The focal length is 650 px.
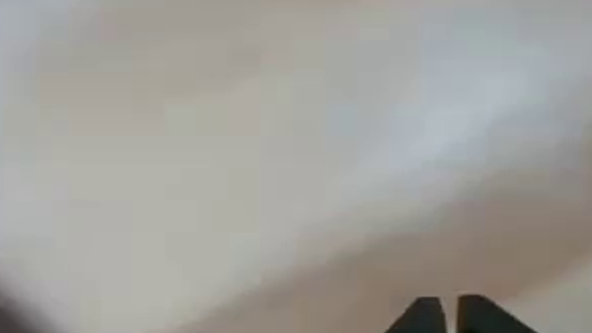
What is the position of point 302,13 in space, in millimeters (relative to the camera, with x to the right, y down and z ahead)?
(2, -40, 176)

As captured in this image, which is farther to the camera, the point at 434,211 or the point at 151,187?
the point at 151,187

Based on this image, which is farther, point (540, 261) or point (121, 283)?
point (121, 283)

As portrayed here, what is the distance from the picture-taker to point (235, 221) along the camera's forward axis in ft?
0.579

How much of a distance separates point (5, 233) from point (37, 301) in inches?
0.87

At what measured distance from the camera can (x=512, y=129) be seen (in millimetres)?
156

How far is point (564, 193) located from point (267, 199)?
0.249 ft

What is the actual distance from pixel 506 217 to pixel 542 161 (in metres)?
0.016

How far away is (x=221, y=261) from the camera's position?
177mm

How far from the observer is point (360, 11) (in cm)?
17.1

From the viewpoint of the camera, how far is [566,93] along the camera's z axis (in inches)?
6.01

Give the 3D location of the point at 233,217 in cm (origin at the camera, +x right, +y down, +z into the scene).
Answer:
(-1.6, 1.4, 17.7)

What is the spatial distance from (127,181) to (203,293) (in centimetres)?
3.8

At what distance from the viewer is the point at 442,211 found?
159 millimetres

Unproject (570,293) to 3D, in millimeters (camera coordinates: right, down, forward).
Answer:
(66, 31, 147)

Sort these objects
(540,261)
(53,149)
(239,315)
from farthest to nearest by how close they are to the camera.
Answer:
(53,149) → (239,315) → (540,261)

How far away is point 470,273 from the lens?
156 mm

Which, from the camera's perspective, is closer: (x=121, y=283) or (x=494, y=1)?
(x=494, y=1)

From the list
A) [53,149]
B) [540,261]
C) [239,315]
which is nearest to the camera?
[540,261]

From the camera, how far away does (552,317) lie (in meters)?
0.148

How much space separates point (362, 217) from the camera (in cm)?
16.6

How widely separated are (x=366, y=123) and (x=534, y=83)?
0.142 feet
